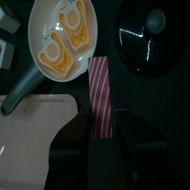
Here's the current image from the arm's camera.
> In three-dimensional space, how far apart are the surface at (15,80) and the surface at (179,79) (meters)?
0.294
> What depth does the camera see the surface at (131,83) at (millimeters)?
193
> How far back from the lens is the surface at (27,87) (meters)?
0.193
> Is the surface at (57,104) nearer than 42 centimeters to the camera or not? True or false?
True.
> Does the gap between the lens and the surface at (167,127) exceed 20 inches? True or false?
False.
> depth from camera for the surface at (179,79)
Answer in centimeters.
18.1
